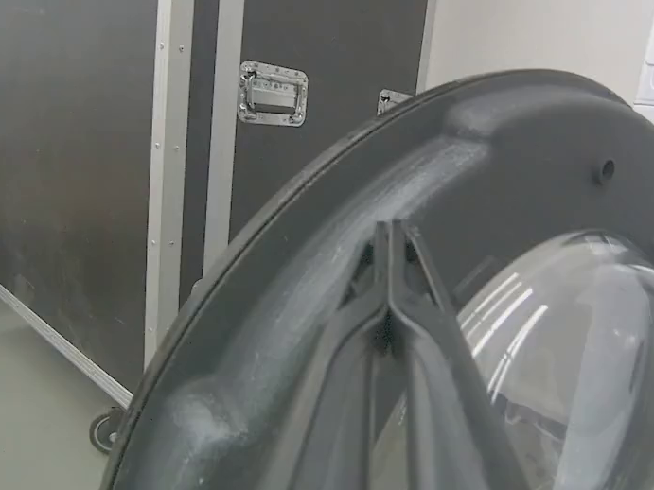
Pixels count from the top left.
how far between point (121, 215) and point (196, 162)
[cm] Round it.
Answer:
16
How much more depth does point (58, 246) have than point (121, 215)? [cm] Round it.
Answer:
20
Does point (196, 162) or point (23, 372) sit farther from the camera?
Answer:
point (23, 372)
